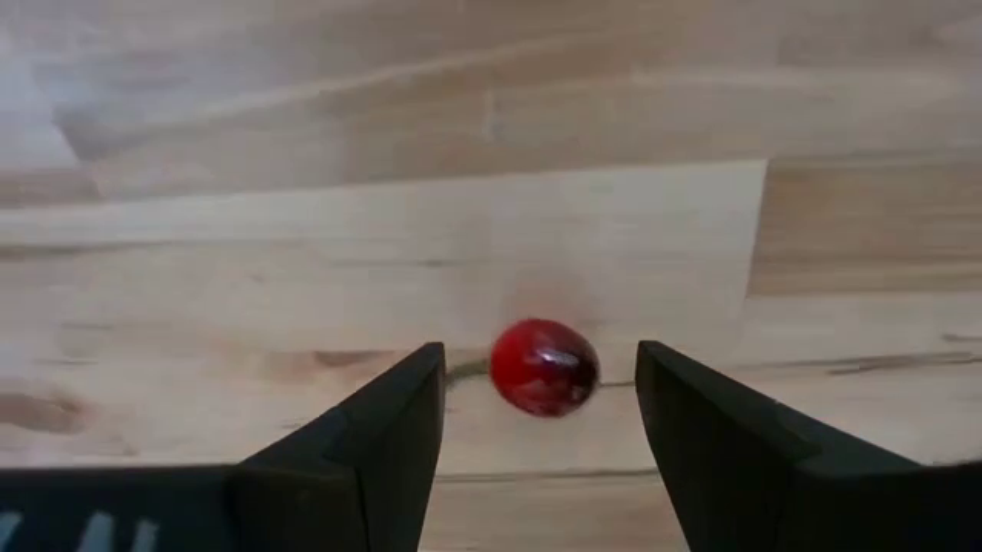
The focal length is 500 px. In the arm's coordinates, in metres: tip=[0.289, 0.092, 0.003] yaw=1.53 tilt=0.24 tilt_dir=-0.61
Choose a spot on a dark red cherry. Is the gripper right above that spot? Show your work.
Dark red cherry: pixel (545, 365)
Where the gripper would land: (548, 361)
Error right in the picture ≈ 0.000 m
Error up in the picture ≈ 0.002 m
Picture right, in the arm's axes = (cos(yaw), sin(yaw)) = (cos(1.53), sin(1.53)) = (0.041, 0.999)
Picture up, in the arm's axes = (-sin(yaw), cos(yaw)) = (-0.999, 0.041)
Move = error right · picture right + error up · picture up = 0.000 · (0.041, 0.999) + 0.002 · (-0.999, 0.041) = (-0.002, 0.000) m
Target = tip + move = (0.289, 0.092) + (-0.002, 0.000) = (0.287, 0.092) m
Length of the move = √((-0.002)² + 0.000²) = 0.002 m
Lined up (within 0.02 m)? 0.002 < 0.02, so yes
